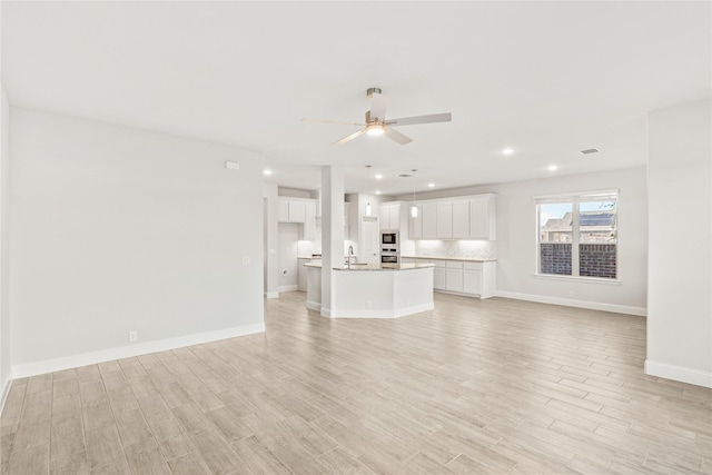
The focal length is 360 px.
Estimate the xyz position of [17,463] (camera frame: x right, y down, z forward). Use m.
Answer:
(-2.19, 1.46, 2.30)

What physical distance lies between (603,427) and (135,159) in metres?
5.40

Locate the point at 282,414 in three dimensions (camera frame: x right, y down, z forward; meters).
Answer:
(-0.61, 1.45, 2.92)

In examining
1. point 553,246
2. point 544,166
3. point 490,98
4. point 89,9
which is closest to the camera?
point 89,9

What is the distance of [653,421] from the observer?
2820 mm

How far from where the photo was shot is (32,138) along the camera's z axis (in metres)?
3.73

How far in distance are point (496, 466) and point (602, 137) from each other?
444 cm

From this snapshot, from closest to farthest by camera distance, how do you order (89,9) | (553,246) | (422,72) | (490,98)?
(89,9) < (422,72) < (490,98) < (553,246)

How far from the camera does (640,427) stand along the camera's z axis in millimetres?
2719

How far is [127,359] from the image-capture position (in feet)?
13.8

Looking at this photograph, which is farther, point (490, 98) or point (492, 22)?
point (490, 98)

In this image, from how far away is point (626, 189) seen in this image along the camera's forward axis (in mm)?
6867

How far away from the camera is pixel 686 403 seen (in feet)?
10.3

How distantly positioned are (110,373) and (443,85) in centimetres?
444

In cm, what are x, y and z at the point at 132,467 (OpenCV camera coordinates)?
(-141, 146, 226)

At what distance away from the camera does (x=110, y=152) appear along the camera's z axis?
417 cm

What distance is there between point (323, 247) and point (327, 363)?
2.89 meters

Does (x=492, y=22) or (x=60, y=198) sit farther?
(x=60, y=198)

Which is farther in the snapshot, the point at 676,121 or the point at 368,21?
the point at 676,121

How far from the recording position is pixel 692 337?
356cm

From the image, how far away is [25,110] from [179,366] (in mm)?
3135

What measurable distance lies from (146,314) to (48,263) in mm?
1146

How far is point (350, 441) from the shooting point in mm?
2541
